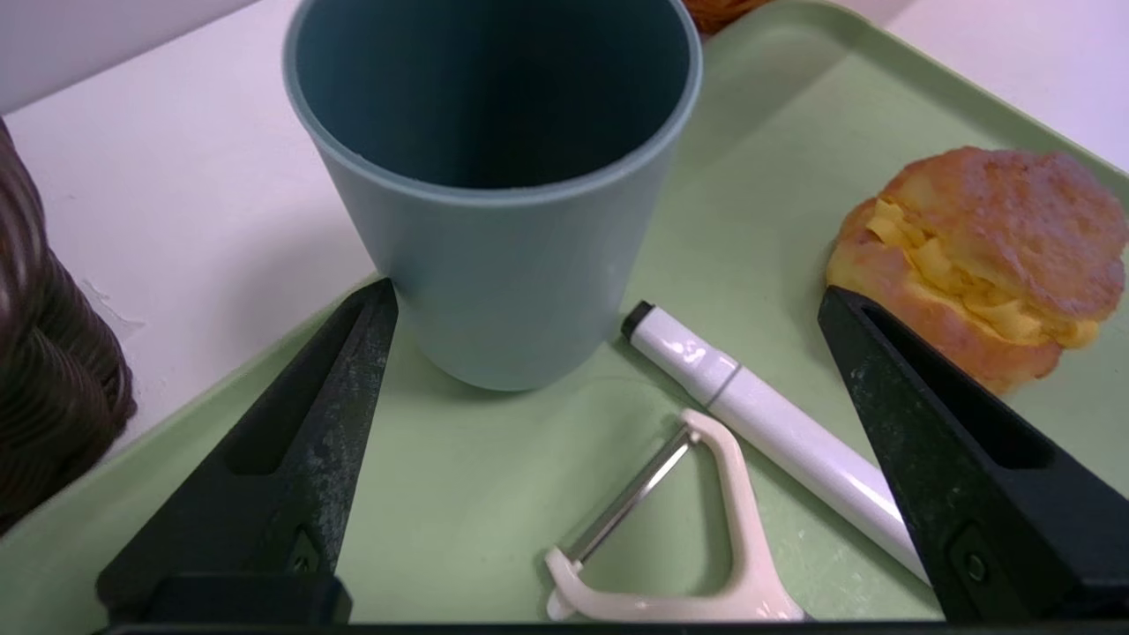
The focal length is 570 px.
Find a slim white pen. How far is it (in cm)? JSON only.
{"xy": [793, 440], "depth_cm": 16.5}
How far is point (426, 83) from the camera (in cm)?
13.3
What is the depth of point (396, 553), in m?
0.161
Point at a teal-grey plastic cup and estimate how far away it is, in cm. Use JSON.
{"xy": [521, 265], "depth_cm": 9.7}
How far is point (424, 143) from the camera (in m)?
0.145
